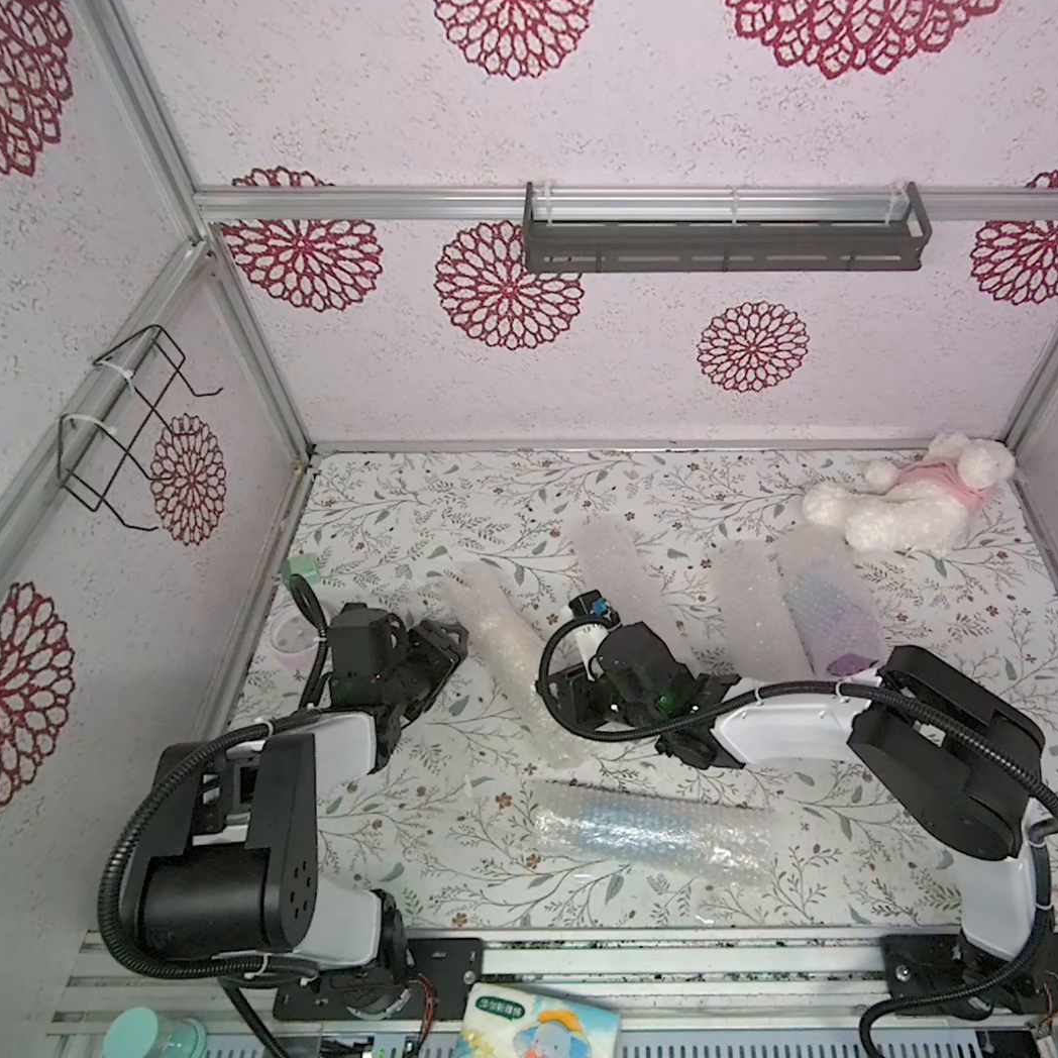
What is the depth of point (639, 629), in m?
0.737
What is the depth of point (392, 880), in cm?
82.2
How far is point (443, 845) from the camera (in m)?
0.842
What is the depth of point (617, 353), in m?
1.148
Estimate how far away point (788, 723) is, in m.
0.604
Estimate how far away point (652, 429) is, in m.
1.265
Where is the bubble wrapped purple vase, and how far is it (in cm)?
(835, 612), 93.0 cm
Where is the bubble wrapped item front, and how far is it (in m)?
(737, 840), 0.803 m
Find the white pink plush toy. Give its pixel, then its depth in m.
(911, 509), 1.010 m
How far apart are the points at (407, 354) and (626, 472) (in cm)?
38.2
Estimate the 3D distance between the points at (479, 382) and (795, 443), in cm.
53.7
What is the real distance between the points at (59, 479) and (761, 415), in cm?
94.7
